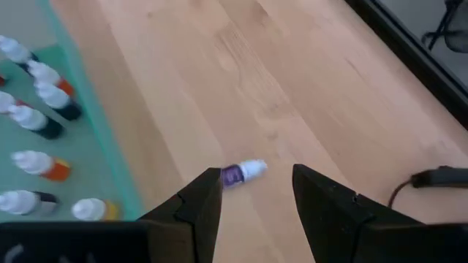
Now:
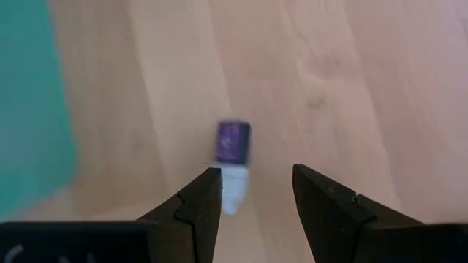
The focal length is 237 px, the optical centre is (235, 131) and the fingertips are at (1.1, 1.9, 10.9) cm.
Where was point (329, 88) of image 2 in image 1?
[278, 125]
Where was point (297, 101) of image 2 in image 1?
[260, 137]
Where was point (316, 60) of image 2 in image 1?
[264, 109]
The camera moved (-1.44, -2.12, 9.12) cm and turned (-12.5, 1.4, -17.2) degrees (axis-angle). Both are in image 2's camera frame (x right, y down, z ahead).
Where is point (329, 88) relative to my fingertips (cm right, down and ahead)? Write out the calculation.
In image 1: (278, 125)
Lens distortion: small
Without the rotation = (278, 125) rotated by (12.5, -1.4, 17.2) degrees = (281, 86)
Parallax in x = 281 − 329 = -48 px
Pixels from centre = 281 − 235 = 46 px
Depth = (focal length × move right − pixels from centre × move ahead) ÷ parallax = (237 × (-1.44) − 46 × 9.12) ÷ (-48) = (-341.28 − 419.52) ÷ (-48) = -760.8 ÷ (-48) = 15.8 cm
Right of the camera = (x − centre x) × depth ÷ focal length = (329 − 235) × 15.8 ÷ 237 = 6.3 cm
Down from the camera = (y − centre y) × depth ÷ focal length = (88 − 131) × 15.8 ÷ 237 = -2.9 cm
Offset = (right, down, depth) − fingertips = (6.3, -2.9, 15.8) − (1.1, 1.9, 10.9) = (5.2, -4.8, 4.9) cm
Between the fingers? no
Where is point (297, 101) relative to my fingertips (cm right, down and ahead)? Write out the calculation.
In image 1: (260, 137)
Lens distortion: small
Without the rotation = (260, 137) rotated by (12.5, -1.4, 17.2) degrees = (259, 92)
Parallax in x = 259 − 297 = -38 px
Pixels from centre = 259 − 235 = 24 px
Depth = (focal length × move right − pixels from centre × move ahead) ÷ parallax = (237 × (-1.44) − 24 × 9.12) ÷ (-38) = (-341.28 − 218.88) ÷ (-38) = -560.16 ÷ (-38) = 14.7 cm
Right of the camera = (x − centre x) × depth ÷ focal length = (297 − 235) × 14.7 ÷ 237 = 3.8 cm
Down from the camera = (y − centre y) × depth ÷ focal length = (101 − 131) × 14.7 ÷ 237 = -1.9 cm
Offset = (right, down, depth) − fingertips = (3.8, -1.9, 14.7) − (1.1, 1.9, 10.9) = (2.7, -3.8, 3.8) cm
Between the fingers? no
